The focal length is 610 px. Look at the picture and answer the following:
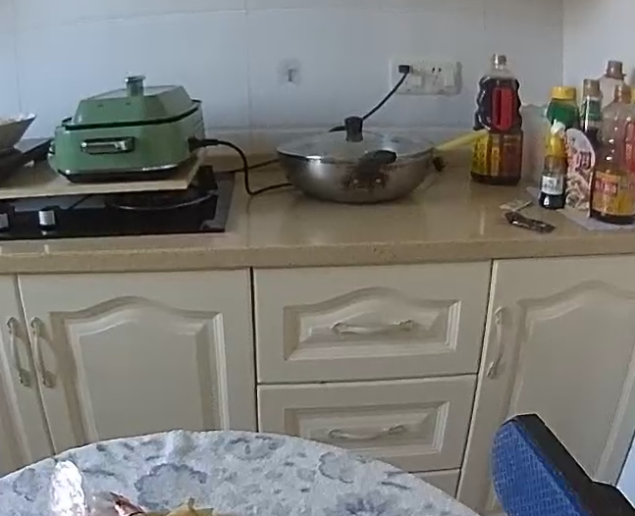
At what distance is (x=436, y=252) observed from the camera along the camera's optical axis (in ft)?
3.123

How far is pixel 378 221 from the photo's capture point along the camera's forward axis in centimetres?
103.8

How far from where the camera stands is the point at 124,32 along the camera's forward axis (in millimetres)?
1310

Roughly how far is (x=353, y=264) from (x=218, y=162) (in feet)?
1.793

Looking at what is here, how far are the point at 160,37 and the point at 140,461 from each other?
1.067 meters

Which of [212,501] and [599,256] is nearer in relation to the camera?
[212,501]

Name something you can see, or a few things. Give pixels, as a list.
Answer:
- glass condiment bottles [604,154]

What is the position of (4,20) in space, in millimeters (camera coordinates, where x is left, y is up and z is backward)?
(754, 590, -1264)

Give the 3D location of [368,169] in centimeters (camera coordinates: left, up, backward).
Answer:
(-8.9, 15.2, -103.8)

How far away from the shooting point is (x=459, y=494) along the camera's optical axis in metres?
1.144

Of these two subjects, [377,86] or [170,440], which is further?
[377,86]

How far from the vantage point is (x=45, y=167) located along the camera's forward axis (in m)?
1.102

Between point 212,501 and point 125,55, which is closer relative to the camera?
point 212,501

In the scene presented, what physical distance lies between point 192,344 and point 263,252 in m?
0.199

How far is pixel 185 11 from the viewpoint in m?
1.309

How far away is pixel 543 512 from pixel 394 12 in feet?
4.612

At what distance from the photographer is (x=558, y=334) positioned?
1.028m

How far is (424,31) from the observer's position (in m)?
1.364
